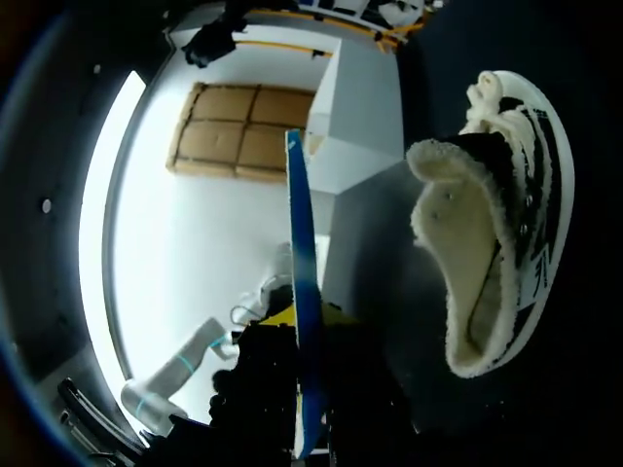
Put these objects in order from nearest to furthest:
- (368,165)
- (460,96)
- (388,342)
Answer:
(460,96) < (388,342) < (368,165)

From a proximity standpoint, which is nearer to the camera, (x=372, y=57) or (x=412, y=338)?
(x=412, y=338)

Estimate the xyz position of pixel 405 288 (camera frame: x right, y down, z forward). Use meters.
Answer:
(0.136, 0.084, 0.277)

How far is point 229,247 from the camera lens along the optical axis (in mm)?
1438

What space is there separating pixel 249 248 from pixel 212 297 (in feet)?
1.645

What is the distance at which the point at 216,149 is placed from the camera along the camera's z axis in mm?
1286

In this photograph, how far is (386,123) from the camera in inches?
12.40

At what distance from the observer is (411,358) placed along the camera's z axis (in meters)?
0.222

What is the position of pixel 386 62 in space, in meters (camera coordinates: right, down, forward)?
(0.163, -0.372, 0.320)

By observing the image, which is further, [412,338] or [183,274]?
[183,274]

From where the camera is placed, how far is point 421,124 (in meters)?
0.267

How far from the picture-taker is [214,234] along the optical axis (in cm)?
142.0

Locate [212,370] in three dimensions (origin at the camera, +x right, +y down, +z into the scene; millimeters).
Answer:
(-867, 1199, 1335)

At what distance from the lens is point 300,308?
3.05 inches

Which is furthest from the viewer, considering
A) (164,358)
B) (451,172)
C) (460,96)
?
(164,358)

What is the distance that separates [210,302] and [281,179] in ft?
3.551

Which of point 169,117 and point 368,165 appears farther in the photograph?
point 169,117

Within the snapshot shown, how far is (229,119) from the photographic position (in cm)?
129.3

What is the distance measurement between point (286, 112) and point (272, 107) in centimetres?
12.2

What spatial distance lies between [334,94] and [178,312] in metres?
1.818

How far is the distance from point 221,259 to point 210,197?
475 millimetres

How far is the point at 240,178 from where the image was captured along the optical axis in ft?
4.585
